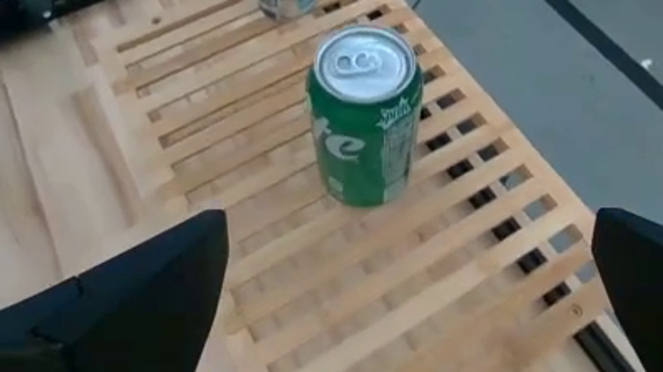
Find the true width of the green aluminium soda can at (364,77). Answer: 5.8 cm
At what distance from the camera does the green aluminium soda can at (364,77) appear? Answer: 28.6 cm
